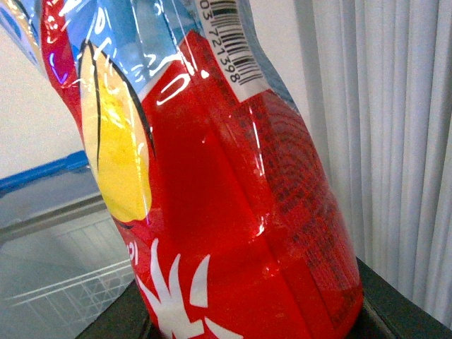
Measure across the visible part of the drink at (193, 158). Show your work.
Physical size ≈ 5.3 cm
Endpoints: (105, 203), (296, 106)
Apparent size = √((296 - 105)² + (203 - 106)²) = 214 px
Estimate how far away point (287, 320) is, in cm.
5.9
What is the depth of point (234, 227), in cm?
5.9
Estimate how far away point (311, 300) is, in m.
0.060
